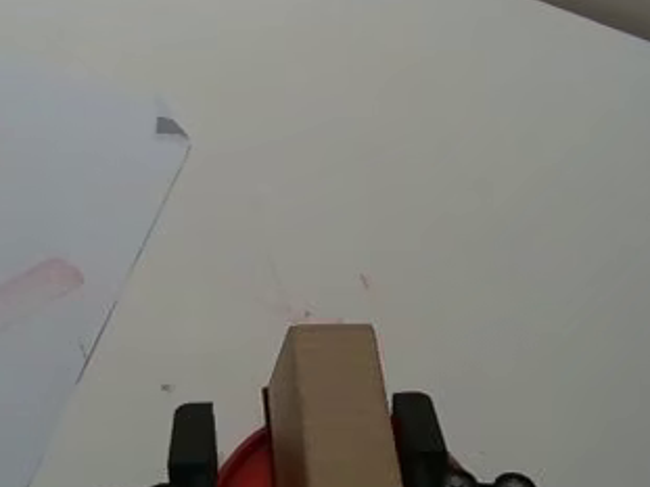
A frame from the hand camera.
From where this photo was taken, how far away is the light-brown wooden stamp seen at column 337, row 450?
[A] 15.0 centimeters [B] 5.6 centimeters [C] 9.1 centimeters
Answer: [A]
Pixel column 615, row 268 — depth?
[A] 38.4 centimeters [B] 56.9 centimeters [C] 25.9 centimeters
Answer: [C]
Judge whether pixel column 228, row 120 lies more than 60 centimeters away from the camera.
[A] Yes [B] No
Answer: [B]
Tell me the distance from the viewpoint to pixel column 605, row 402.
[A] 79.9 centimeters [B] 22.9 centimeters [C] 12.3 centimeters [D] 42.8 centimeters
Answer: [B]
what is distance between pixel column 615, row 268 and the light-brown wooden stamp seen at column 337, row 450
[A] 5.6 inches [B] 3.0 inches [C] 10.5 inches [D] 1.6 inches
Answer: [A]
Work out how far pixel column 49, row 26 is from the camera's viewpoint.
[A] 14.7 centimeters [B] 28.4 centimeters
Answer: [B]
